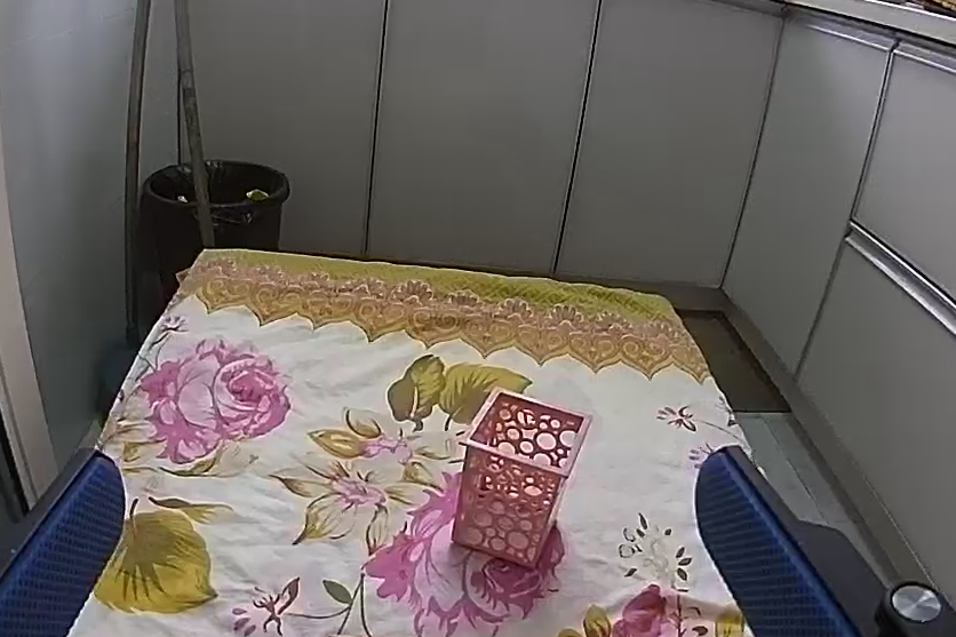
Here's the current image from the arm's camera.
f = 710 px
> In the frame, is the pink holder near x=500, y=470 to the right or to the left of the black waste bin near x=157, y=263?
right
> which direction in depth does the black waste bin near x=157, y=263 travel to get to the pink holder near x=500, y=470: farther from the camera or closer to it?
closer
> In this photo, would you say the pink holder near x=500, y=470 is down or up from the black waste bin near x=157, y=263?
down
